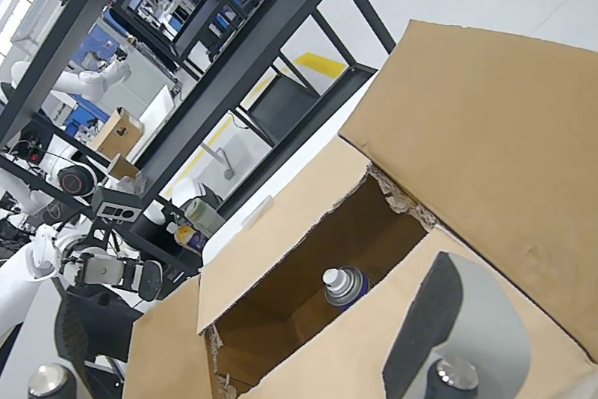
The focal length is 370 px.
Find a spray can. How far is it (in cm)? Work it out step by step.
Position in the image: (343, 284)
Endpoints: (324, 292), (369, 282)
Size in the image = sqrt((369 - 324)**2 + (292 - 282)**2) = 46 px
Physical size ~ 4.0 cm
Depth = focal length * physical size / size in the image = 370 * 4.0 / 46 = 32.2 cm
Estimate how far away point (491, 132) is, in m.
0.22
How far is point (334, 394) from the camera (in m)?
0.23
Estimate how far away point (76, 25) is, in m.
0.69
